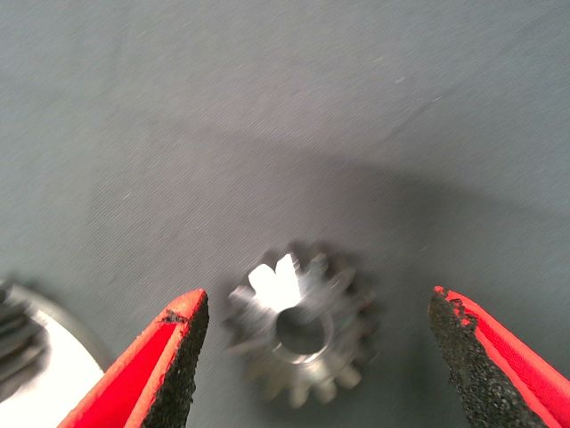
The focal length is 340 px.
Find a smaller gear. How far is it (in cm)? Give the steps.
Position in the image: (299, 323)
Opposite edges: (298, 407), (302, 269)
Apparent span = √((302 − 298)² + (407 − 269)²) = 138 px
Actual span ≈ 3.7 cm
Distance from the camera = focal length × actual span ÷ apparent span = 340 × 3.7 ÷ 138 = 9.1 cm
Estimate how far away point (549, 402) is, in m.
0.060
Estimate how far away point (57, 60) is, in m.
0.115
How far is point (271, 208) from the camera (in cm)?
11.6
